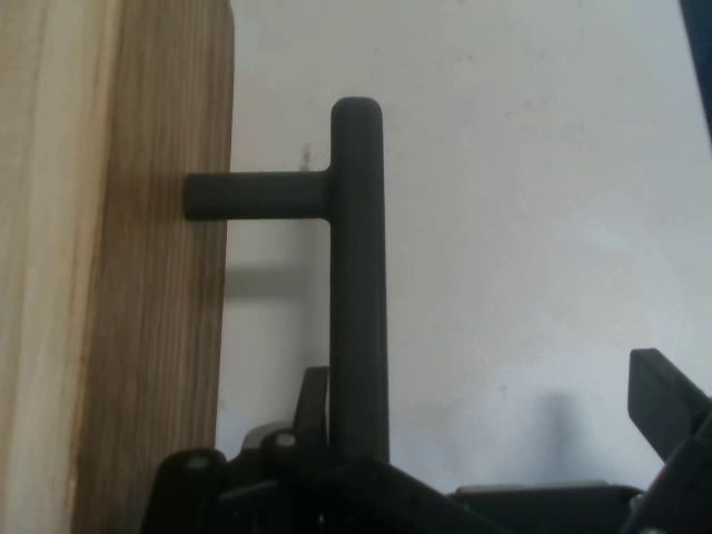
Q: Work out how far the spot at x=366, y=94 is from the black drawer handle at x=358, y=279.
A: ~13.1 centimetres
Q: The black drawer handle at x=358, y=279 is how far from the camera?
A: Around 16.4 centimetres.
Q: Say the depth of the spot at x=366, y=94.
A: Roughly 27.3 centimetres from the viewpoint.
